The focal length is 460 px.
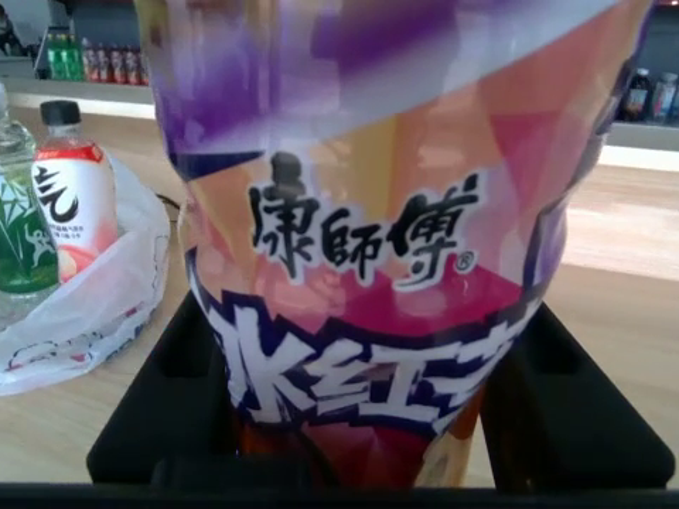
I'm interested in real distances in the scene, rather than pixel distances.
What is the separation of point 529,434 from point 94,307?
40.1cm

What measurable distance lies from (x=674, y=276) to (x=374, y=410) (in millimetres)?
635

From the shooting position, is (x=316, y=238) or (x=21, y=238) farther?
(x=21, y=238)

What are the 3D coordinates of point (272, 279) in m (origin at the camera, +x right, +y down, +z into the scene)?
(-0.009, 0.003, 0.062)

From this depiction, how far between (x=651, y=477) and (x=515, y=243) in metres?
0.038

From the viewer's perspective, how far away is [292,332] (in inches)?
2.58

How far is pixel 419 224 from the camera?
5.8cm

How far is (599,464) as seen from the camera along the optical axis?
0.218 ft

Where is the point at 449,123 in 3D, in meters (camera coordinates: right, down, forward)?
(0.012, -0.014, 0.051)

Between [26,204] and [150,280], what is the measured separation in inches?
5.41

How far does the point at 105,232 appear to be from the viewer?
416 millimetres

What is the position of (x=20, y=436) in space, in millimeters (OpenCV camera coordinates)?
(-229, 131, 323)

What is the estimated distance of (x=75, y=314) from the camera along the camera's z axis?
38.2 centimetres

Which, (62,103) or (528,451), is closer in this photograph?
(528,451)

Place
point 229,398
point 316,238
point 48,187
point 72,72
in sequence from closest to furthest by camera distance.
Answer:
point 316,238 < point 229,398 < point 48,187 < point 72,72

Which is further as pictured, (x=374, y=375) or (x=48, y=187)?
(x=48, y=187)

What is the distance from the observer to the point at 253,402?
0.076 meters

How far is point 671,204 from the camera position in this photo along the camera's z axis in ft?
1.737

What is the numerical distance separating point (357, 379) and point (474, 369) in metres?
0.018

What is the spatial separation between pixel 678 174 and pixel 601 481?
562 millimetres

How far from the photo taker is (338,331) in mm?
64

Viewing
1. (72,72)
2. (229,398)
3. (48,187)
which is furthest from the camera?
(72,72)

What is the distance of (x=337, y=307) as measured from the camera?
0.063m
